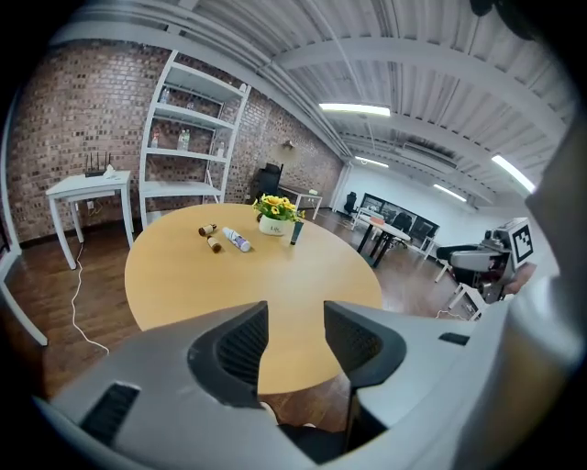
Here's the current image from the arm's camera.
- Which one's nearer, the spot at pixel (337, 128) or the spot at pixel (182, 228)?
- The spot at pixel (182, 228)
- From the camera, how far is the spot at pixel (249, 254)?
- 45.8 cm
- For this image, is the camera closer to the spot at pixel (421, 266) or not, when compared with the spot at pixel (332, 241)? (yes/no)
- No
- Estimate how far from the lens the spot at pixel (242, 284) is.
- 33.6 cm
